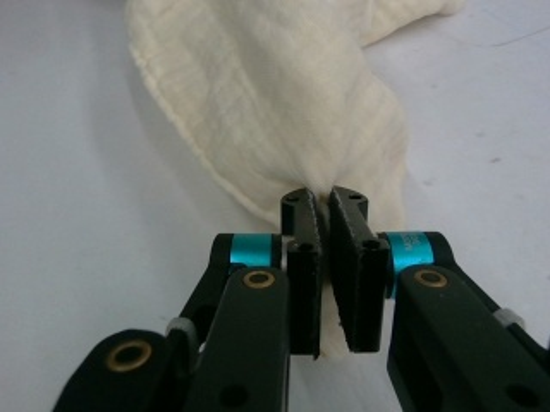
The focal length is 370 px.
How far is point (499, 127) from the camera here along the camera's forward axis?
167 millimetres

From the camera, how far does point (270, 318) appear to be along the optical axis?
0.06m

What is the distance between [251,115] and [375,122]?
44mm

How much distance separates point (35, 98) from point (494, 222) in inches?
8.74

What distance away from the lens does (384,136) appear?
0.13 metres

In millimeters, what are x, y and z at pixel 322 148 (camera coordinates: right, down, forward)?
(15, -18, 116)

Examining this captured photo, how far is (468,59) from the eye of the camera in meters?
0.19

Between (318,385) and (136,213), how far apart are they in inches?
3.73

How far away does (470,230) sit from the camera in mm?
141

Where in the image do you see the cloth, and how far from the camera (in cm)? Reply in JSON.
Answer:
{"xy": [279, 95], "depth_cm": 12.3}

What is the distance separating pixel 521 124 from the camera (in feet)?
0.55

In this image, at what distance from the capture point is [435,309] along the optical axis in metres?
0.06

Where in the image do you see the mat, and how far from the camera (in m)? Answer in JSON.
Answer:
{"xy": [23, 172], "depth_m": 0.167}

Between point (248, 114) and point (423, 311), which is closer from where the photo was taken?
point (423, 311)

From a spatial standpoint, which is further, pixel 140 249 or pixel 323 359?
pixel 140 249

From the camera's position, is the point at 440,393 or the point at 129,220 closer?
the point at 440,393

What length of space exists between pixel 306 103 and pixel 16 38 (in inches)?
7.98

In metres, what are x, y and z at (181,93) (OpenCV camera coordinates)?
(-0.037, -0.045, 0.149)

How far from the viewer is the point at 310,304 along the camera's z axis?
0.255 ft
